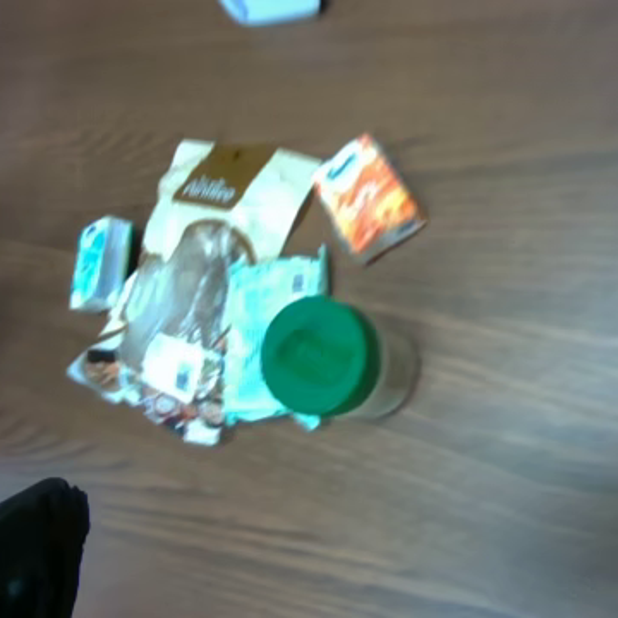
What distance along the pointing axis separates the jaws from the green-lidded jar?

186 millimeters.

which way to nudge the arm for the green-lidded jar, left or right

Left.

